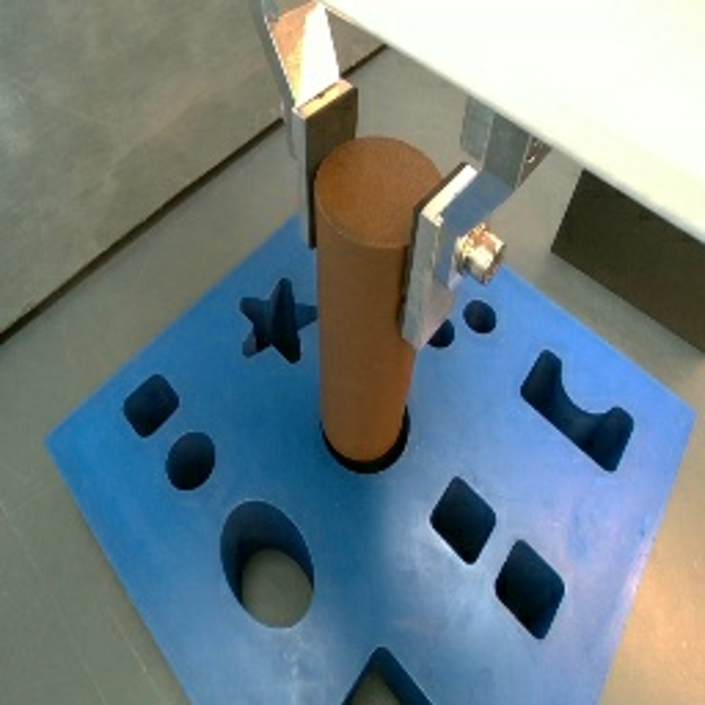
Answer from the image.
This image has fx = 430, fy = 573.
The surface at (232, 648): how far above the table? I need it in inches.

2.0 in

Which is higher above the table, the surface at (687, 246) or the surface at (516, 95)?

The surface at (516, 95)

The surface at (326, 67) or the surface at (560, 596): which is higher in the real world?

The surface at (326, 67)

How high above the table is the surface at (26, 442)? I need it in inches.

0.0 in

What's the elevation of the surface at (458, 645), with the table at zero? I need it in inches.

2.0 in

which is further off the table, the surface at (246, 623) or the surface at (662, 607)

The surface at (246, 623)

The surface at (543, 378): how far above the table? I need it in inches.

1.4 in

